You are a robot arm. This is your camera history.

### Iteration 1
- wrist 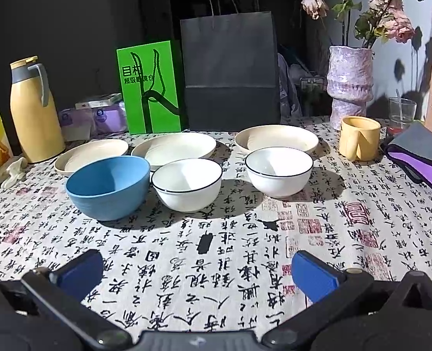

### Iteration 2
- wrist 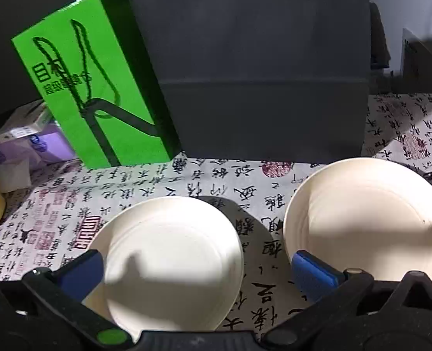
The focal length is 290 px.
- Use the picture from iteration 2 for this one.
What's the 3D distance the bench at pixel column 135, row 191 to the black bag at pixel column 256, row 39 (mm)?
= 274
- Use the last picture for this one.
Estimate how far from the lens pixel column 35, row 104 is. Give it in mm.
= 496

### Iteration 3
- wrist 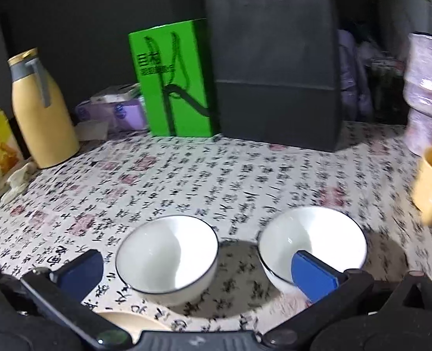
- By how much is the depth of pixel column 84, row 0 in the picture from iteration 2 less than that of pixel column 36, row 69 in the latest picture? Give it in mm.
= 283
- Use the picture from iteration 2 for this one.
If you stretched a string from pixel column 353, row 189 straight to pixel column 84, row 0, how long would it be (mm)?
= 408

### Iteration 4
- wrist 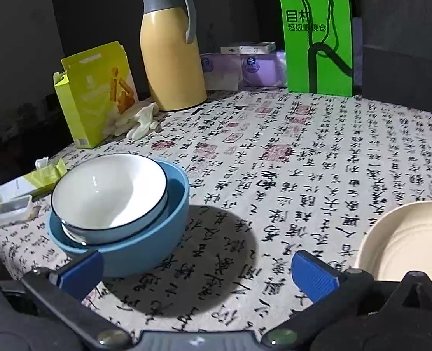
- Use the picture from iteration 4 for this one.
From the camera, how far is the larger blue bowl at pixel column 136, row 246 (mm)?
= 225
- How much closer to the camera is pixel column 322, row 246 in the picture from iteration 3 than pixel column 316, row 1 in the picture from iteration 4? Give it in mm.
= 251

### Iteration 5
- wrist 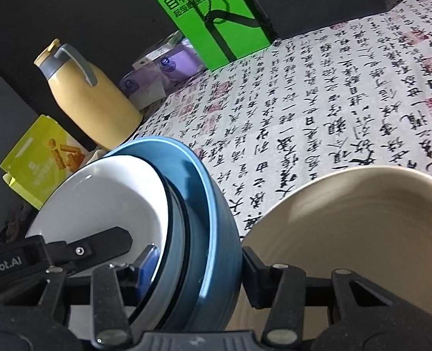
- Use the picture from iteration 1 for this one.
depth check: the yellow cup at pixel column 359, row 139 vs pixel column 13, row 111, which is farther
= pixel column 13, row 111
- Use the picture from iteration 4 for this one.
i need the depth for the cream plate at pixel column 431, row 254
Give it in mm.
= 227
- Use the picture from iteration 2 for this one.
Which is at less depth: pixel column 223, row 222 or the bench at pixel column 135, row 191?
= pixel column 223, row 222
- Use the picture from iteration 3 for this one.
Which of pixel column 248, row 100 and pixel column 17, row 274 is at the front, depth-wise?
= pixel column 17, row 274
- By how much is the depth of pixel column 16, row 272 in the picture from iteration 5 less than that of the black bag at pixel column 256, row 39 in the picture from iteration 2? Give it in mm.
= 174
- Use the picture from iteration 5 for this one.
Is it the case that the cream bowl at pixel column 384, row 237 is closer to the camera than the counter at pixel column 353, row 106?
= yes
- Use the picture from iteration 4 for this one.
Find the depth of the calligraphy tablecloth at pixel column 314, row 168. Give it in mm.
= 413
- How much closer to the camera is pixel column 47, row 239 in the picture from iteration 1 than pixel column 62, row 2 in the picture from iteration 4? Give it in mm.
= 1864
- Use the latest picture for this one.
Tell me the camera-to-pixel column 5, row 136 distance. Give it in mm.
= 2257
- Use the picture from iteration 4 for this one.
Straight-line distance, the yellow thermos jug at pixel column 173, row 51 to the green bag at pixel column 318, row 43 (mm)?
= 361
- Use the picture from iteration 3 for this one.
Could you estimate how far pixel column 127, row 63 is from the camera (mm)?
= 2983
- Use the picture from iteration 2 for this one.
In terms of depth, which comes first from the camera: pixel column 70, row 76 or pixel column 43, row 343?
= pixel column 43, row 343
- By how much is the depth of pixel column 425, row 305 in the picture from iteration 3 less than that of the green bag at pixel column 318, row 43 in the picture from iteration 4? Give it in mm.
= 574
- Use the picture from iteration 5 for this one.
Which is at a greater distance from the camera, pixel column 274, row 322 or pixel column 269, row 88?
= pixel column 269, row 88
